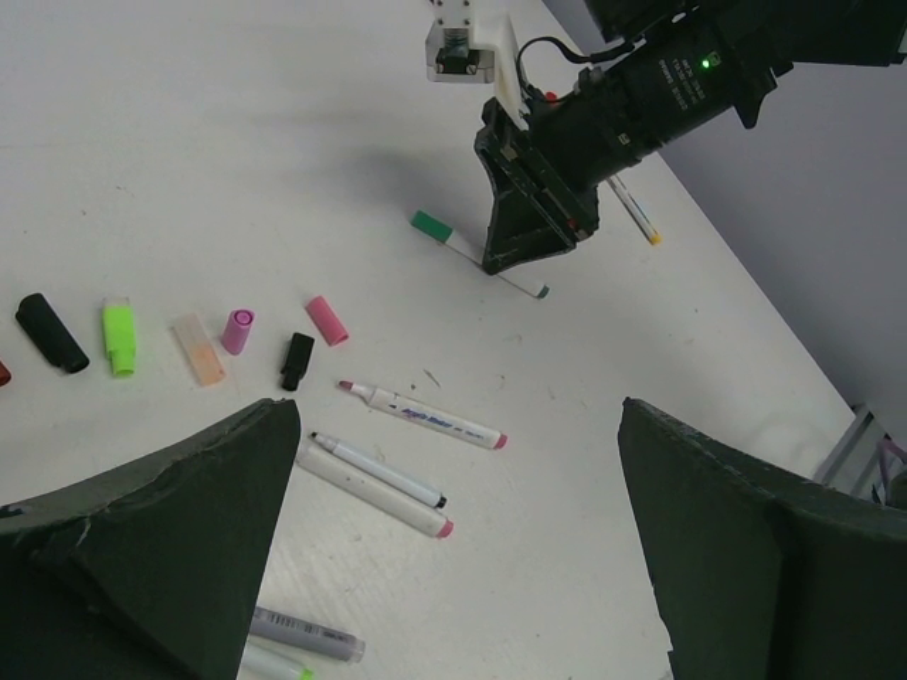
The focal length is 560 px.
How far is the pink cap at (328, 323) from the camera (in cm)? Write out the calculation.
True span ≈ 3.2 cm
Edge pixels: (313, 299), (340, 342)
Span in pixels = √((340 − 313)² + (342 − 299)²) = 51 px
Distance from the camera = focal length × true span / span in pixels = 560 × 3.2 / 51 = 35.1 cm
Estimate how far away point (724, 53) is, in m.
0.282
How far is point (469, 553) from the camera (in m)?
0.318
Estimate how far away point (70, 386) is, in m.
0.261
